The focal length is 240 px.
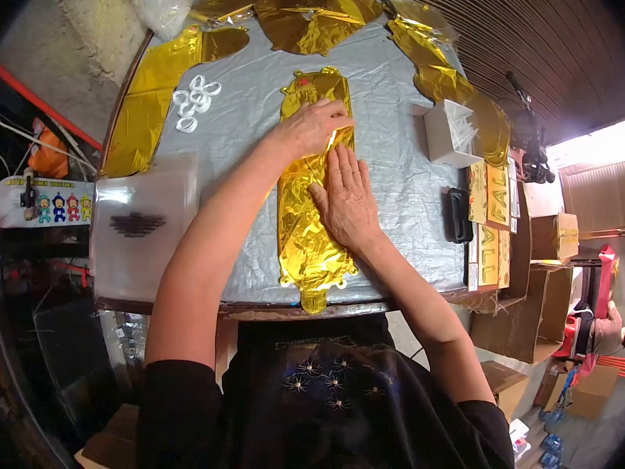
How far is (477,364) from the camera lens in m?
0.25

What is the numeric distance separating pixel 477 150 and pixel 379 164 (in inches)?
9.00

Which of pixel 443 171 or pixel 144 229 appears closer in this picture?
pixel 144 229

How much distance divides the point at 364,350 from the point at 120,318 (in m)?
1.09

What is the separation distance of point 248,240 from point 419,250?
301 millimetres

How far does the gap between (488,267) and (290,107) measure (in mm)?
530

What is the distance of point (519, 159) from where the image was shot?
3.184ft

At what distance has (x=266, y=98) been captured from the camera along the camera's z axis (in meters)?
0.39

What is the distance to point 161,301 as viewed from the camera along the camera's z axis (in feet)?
0.69

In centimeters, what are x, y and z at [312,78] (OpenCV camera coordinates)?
(-0.1, -30.5, 40.1)

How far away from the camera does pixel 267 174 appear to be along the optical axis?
1.041 feet

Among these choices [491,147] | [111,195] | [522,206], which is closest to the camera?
[111,195]

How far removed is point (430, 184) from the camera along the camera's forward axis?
0.43 meters

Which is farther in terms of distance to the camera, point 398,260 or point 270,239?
point 270,239

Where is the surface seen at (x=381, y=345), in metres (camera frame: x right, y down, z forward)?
(0.100, 0.162, 0.314)

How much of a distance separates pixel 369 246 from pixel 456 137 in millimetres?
275

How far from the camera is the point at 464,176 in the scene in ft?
1.44

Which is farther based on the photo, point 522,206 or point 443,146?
point 522,206

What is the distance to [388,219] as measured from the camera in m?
0.41

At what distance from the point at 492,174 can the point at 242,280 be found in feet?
1.83

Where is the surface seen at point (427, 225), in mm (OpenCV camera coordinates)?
(218, -18, 422)

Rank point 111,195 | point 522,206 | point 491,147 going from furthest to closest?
point 522,206 > point 491,147 > point 111,195

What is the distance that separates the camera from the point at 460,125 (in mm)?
374
